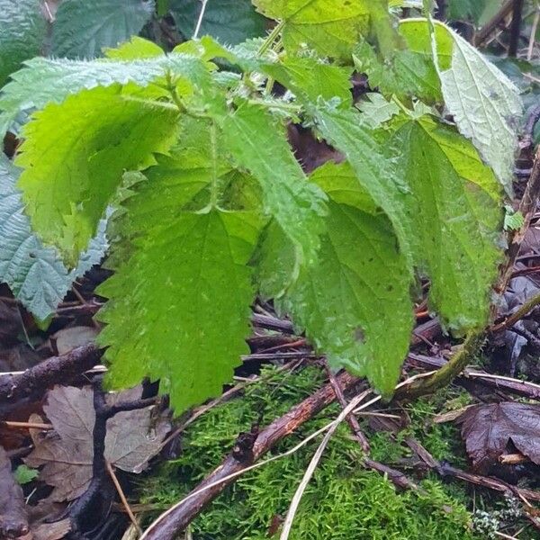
Going straight from the green leaf at pixel [349, 284] to the thin stick at pixel [315, 463] covers 0.082 m.
The width across the thin stick at pixel [315, 463] works out to 0.003 m.
From where the picture was taken, the thin stick at pixel [315, 463] is about 0.379 m away.
The real width of the plant stem at pixel [445, 370] is roughly 0.006 m.
